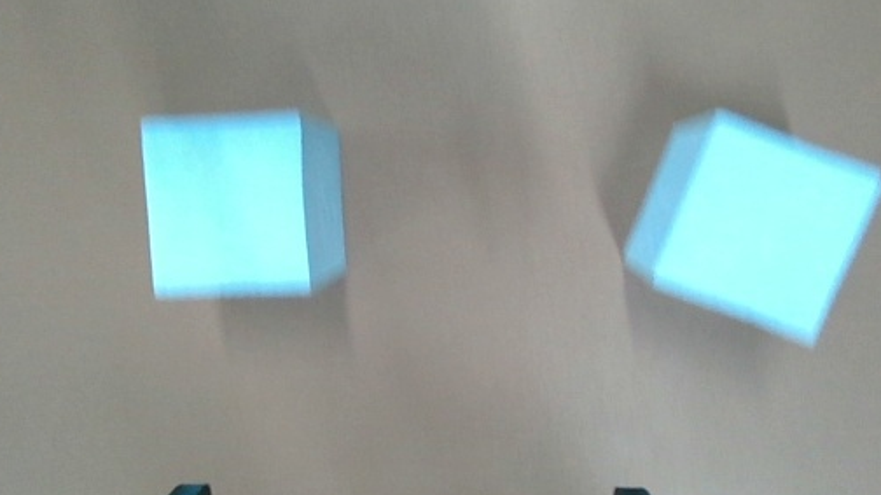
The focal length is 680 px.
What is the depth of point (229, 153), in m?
0.242
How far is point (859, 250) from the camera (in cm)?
28.5
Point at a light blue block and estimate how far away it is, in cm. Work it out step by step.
Pixel: (754, 217)
Endpoints: (719, 310), (784, 135)
Apparent size = sqrt((784 - 719)^2 + (310 - 135)^2) = 187 px
True size: about 6.2 cm
Distance from the camera = focal length * true size / apparent size = 680 * 6.2 / 187 = 22.5 cm
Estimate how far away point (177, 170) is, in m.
0.244
